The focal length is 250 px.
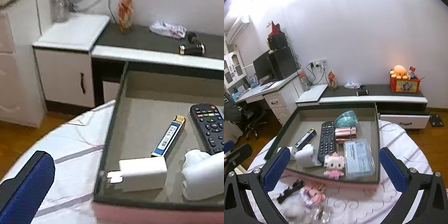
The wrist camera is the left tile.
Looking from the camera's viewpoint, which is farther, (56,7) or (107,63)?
(56,7)

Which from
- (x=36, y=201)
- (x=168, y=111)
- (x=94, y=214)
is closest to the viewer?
(x=36, y=201)

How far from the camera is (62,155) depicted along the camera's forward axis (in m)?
0.322

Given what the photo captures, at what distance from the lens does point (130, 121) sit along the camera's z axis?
36.3 centimetres

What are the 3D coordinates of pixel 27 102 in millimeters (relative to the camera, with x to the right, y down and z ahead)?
(-428, -37, 1202)

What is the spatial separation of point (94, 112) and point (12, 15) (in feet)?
2.552

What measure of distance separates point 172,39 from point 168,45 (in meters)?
0.071

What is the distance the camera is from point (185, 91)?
38.3cm

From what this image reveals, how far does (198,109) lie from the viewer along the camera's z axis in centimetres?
35.6

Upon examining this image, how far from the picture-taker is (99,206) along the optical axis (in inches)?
8.99

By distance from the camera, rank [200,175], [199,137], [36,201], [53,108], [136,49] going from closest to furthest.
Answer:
[36,201]
[200,175]
[199,137]
[136,49]
[53,108]

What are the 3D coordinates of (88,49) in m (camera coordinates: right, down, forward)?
(-0.109, -0.277, 1.083)

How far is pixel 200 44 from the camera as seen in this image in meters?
1.101

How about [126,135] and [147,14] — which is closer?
[126,135]

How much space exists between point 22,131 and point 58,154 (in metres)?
1.078

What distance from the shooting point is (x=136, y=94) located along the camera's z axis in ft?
1.306

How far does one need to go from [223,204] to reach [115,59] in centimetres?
95.2

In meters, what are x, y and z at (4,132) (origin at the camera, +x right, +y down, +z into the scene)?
(-0.610, 0.129, 1.297)

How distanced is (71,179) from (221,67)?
36.81 inches

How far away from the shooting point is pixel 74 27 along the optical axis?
123.6 centimetres

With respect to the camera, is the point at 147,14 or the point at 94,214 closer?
the point at 94,214

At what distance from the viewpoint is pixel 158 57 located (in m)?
1.065

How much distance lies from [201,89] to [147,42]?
840 mm
